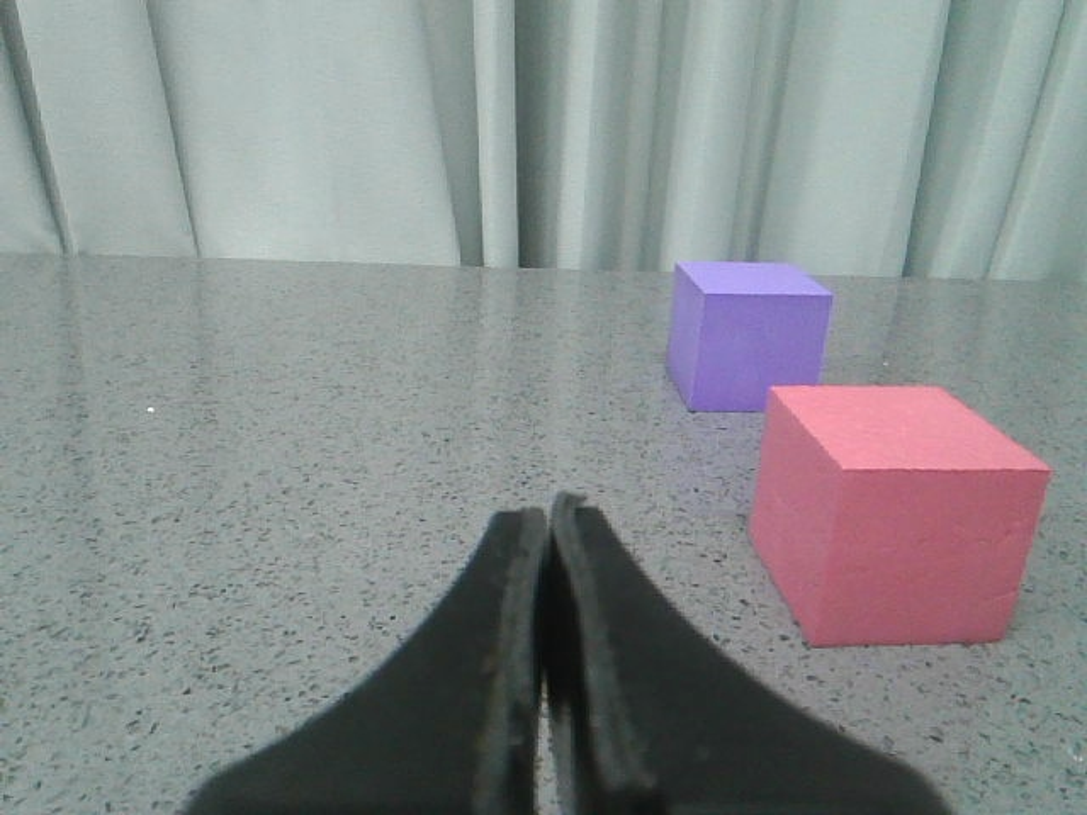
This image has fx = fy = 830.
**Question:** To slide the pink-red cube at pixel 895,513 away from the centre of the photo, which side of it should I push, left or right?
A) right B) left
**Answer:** B

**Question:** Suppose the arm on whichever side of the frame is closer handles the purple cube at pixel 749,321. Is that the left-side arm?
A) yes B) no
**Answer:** B

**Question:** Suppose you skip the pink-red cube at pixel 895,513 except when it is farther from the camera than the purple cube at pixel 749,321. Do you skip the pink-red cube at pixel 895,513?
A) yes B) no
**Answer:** A

